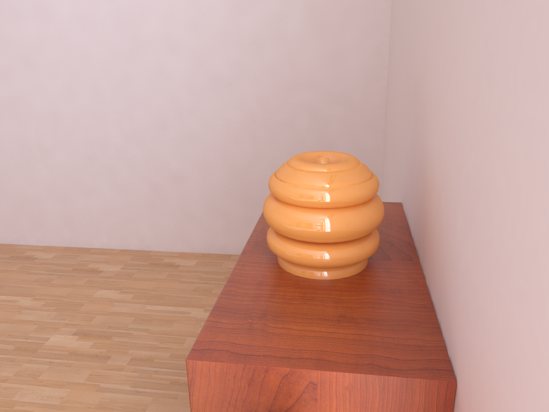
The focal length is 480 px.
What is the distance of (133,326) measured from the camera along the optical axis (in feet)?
6.40

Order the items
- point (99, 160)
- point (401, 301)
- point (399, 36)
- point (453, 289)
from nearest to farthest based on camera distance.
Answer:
point (453, 289)
point (401, 301)
point (399, 36)
point (99, 160)

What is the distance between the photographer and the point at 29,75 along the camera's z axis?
2434 millimetres

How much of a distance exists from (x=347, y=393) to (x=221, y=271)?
1.72 m

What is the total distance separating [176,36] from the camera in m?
2.26

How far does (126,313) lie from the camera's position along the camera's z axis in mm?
2043

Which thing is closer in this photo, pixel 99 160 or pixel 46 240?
pixel 99 160

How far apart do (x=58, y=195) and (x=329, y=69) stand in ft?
5.31

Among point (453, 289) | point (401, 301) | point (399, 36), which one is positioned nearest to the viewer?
point (453, 289)

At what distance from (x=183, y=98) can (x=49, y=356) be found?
4.25ft

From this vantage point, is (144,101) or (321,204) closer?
(321,204)

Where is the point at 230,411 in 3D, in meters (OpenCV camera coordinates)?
(-0.07, 0.33, 0.77)

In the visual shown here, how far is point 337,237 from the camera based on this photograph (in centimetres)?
93

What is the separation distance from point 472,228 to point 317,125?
1.71m

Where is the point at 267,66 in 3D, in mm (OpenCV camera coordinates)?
(-32, -655, 2240)

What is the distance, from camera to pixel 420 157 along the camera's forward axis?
3.65 feet

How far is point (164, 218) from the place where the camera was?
2581 mm

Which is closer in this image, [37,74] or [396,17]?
[396,17]

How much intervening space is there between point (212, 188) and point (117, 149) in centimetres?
54

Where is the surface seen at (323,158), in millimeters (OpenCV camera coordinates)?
(103, -100, 1006)

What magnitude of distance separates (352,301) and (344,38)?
1.57 m

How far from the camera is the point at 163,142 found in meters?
2.44

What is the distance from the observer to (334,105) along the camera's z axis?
2.25 m
